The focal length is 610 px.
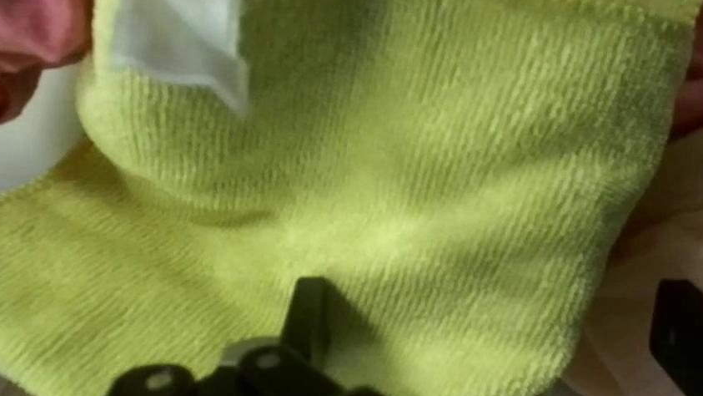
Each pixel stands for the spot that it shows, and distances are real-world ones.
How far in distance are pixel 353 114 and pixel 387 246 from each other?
0.032 metres

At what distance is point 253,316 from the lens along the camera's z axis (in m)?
0.162

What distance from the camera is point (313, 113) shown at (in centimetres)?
14.5

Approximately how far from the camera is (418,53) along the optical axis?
135 mm

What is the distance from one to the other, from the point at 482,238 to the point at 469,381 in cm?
3.4

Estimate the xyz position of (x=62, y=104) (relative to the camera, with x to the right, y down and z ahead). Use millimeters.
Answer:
(-105, -34, 229)

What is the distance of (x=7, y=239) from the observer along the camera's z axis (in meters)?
0.158

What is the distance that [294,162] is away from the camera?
0.506ft

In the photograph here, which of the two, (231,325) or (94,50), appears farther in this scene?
(231,325)

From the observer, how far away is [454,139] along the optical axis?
138 mm

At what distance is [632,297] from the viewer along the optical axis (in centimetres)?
19.1

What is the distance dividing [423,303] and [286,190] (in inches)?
1.82

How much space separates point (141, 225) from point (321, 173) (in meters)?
0.055

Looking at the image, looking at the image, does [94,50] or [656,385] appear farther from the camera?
[656,385]

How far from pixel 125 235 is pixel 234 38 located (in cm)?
7.6

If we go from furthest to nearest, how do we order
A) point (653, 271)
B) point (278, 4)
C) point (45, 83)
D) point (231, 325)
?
point (45, 83), point (653, 271), point (231, 325), point (278, 4)

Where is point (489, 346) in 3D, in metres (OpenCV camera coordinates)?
(0.032, 0.035, 0.141)

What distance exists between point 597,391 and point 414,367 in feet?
0.315

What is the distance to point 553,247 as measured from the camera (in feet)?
0.443

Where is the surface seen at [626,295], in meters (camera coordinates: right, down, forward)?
(0.089, 0.031, 0.193)

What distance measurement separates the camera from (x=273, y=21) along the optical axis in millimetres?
121

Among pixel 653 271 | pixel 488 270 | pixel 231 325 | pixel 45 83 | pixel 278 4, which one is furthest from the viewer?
pixel 45 83

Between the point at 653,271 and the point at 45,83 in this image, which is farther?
the point at 45,83
